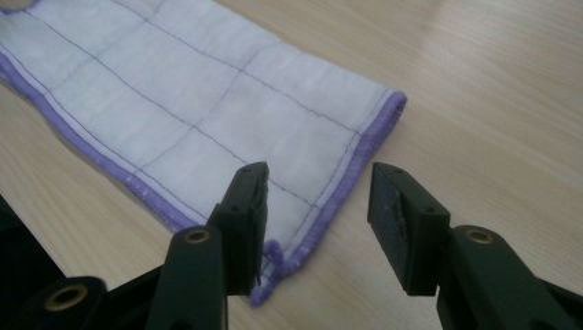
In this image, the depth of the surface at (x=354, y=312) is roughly 12.8 centimeters.
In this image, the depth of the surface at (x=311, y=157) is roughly 16.5 centimeters.
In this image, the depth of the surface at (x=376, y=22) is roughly 21.5 centimeters.
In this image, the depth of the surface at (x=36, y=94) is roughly 19.3 centimeters.
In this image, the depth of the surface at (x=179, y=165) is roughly 16.5 centimeters.
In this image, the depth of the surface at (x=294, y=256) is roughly 13.8 centimeters.
